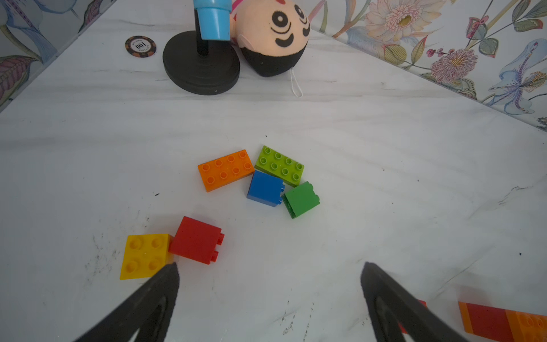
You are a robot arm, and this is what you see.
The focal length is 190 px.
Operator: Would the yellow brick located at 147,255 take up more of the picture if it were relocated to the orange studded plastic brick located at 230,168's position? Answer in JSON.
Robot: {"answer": "no"}
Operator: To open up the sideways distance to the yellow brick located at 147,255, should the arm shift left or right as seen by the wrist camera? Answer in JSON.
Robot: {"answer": "right"}
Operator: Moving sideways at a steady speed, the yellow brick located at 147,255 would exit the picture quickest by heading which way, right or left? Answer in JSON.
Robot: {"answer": "left"}
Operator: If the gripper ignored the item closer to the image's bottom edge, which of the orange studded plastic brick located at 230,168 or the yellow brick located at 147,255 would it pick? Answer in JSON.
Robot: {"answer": "the orange studded plastic brick"}
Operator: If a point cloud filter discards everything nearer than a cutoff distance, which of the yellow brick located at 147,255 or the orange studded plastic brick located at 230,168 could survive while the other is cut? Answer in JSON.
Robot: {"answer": "the orange studded plastic brick"}
